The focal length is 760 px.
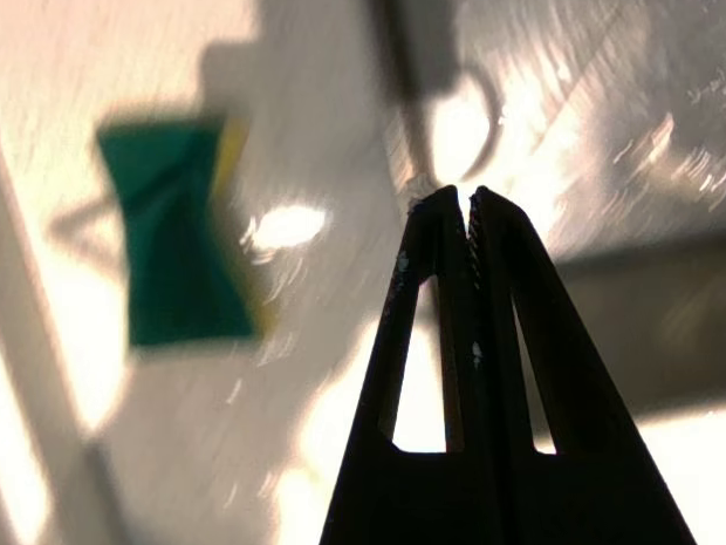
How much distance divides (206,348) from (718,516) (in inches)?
9.60

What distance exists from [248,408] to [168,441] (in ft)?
0.131

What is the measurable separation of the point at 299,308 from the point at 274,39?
11.5 centimetres

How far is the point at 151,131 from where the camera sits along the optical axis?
30.2cm

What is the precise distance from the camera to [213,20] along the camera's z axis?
1.014 feet

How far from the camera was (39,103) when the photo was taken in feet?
1.033

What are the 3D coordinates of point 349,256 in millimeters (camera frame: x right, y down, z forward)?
(-5, -7, 331)

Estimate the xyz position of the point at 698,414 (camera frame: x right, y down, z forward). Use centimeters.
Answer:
(15.2, 6.4, 33.6)

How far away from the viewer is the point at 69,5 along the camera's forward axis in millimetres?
307

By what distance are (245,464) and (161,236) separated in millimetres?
114

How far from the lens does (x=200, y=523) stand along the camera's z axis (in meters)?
0.359

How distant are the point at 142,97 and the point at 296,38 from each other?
6.8cm

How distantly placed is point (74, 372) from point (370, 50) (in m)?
0.190

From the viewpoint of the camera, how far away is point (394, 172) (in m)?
0.325

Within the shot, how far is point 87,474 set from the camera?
0.339 m

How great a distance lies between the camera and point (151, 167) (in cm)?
30.4

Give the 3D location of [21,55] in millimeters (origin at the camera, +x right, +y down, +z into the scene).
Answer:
(-138, -88, 311)

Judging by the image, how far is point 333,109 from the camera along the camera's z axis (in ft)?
1.041
